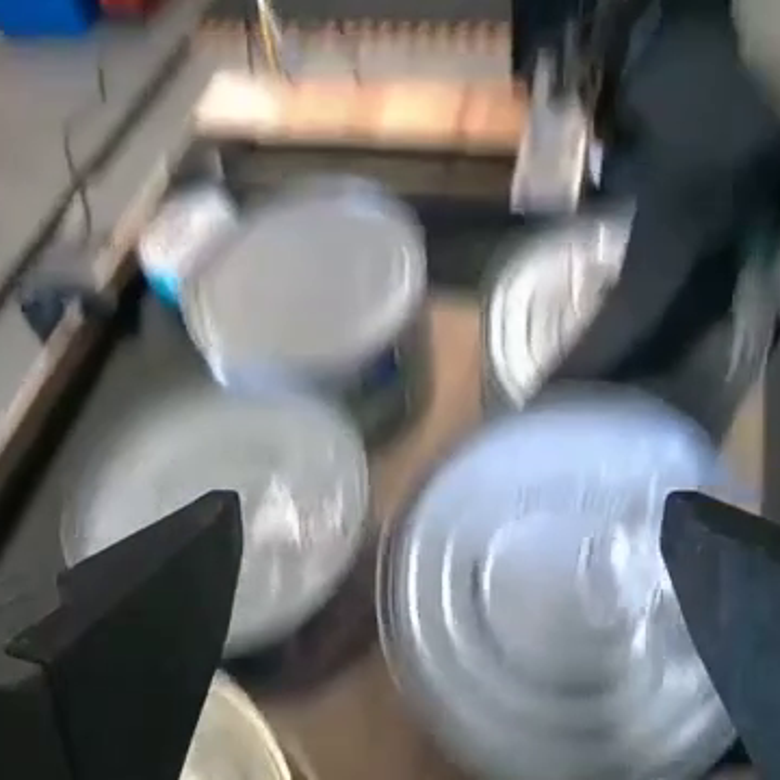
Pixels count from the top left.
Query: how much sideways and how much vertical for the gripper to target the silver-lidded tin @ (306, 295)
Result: 1.6 inches left and 0.2 inches up, then it's aligned.
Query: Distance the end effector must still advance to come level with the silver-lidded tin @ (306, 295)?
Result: 5.5 inches forward.
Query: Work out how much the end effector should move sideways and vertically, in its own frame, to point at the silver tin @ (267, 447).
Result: To center the silver tin @ (267, 447) on the tool axis, the gripper moves 1.8 inches left and 1.1 inches down.
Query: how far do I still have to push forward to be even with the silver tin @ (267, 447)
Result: 3.6 inches or so.
